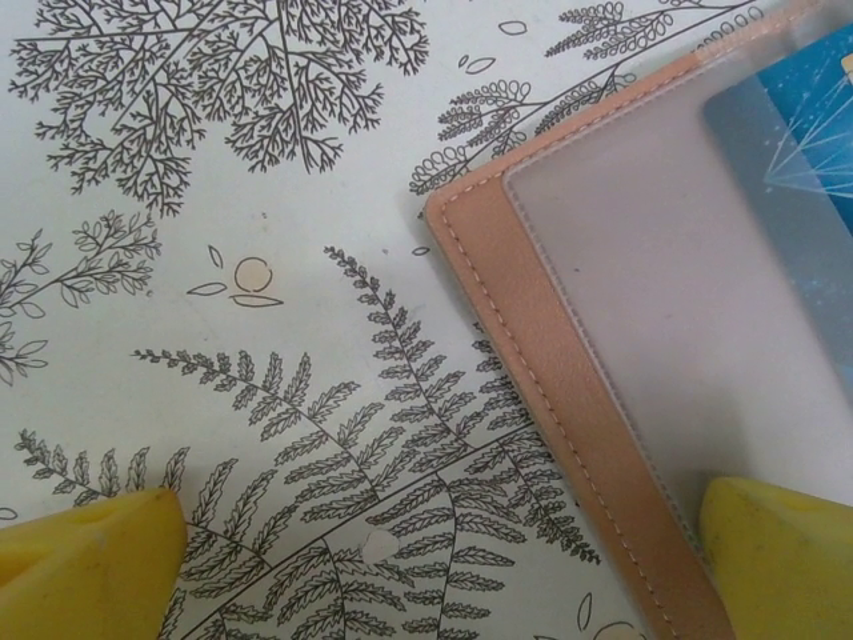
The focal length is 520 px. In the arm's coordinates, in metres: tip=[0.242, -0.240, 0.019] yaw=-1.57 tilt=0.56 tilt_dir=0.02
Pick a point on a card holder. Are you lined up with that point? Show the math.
Card holder: pixel (627, 279)
Spot straight below the gripper: (441, 503)
Error right in the picture ≈ 0.036 m
Error up in the picture ≈ 0.042 m
Picture right, in the arm's axes = (cos(yaw), sin(yaw)) = (cos(-1.57), sin(-1.57)) = (0.001, -1.000)
Picture up, in the arm's axes = (-sin(yaw), cos(yaw)) = (1.000, 0.001)
Move = error right × picture right + error up × picture up = 0.036 × (0.001, -1.000) + 0.042 × (1.000, 0.001) = (0.042, -0.036) m
Goal = tip + move = (0.242, -0.240) + (0.042, -0.036) = (0.284, -0.276) m
Length of the move = √(0.042² + (-0.036)²) = 0.055 m
Lined up (within 0.02 m)? 0.055 ≥ 0.02, so no
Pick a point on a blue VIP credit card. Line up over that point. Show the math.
Blue VIP credit card: pixel (780, 127)
Spot straight below the gripper: (441, 503)
Error right in the picture ≈ 0.063 m
Error up in the picture ≈ 0.068 m
Picture right, in the arm's axes = (cos(yaw), sin(yaw)) = (cos(-1.57), sin(-1.57)) = (0.001, -1.000)
Picture up, in the arm's axes = (-sin(yaw), cos(yaw)) = (1.000, 0.001)
Move = error right × picture right + error up × picture up = 0.063 × (0.001, -1.000) + 0.068 × (1.000, 0.001) = (0.068, -0.063) m
Goal = tip + move = (0.242, -0.240) + (0.068, -0.063) = (0.310, -0.303) m
Length of the move = √(0.068² + (-0.063)²) = 0.093 m
Lined up before moving (within 0.02 m)? 0.093 ≥ 0.02, so no
